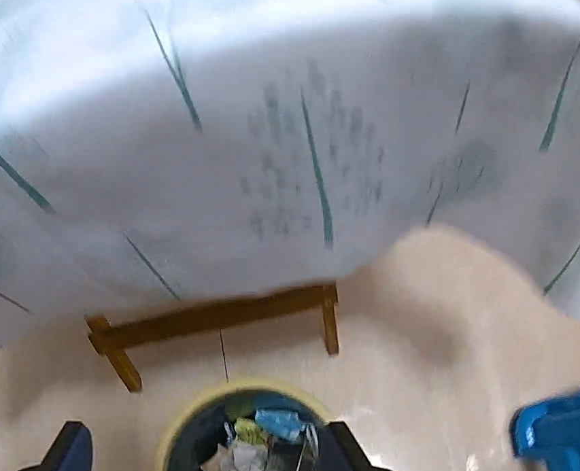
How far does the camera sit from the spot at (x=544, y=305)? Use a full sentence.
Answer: Looking through the camera, the spot at (x=544, y=305) is about 74 centimeters away.
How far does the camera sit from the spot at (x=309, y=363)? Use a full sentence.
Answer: Looking through the camera, the spot at (x=309, y=363) is about 72 centimeters away.
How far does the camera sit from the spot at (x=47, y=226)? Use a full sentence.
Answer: Looking through the camera, the spot at (x=47, y=226) is about 19 centimeters away.
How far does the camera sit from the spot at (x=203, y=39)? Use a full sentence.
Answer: Looking through the camera, the spot at (x=203, y=39) is about 15 centimeters away.
